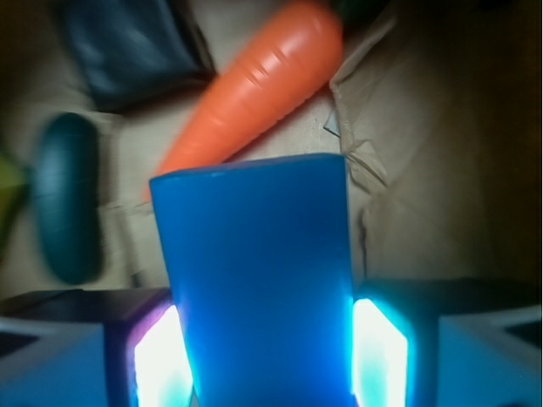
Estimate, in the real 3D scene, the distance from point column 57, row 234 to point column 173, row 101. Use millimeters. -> Going straight from point column 57, row 234 to point column 173, row 101 covers 67 millimeters.
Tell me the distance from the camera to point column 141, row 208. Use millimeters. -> Point column 141, row 208 is at a depth of 115 millimeters.
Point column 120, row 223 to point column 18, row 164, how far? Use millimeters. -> Taking depth into account, point column 120, row 223 and point column 18, row 164 are 50 millimeters apart.
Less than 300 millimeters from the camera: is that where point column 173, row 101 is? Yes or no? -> Yes.
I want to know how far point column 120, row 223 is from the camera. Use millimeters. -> Measured from the camera, point column 120, row 223 is 115 millimeters away.
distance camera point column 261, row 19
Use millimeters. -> The picture puts point column 261, row 19 at a depth of 103 millimeters.
